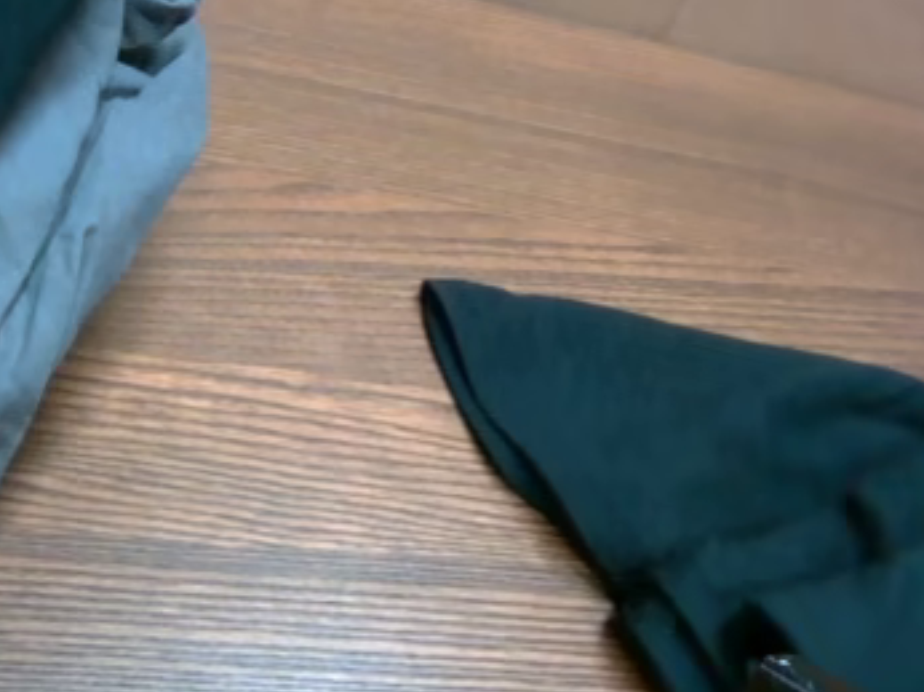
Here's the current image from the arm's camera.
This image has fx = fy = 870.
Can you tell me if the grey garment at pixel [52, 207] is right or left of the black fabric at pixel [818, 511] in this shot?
Left
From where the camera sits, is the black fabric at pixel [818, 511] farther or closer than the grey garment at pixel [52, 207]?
Farther
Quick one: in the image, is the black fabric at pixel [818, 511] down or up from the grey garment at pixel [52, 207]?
Down
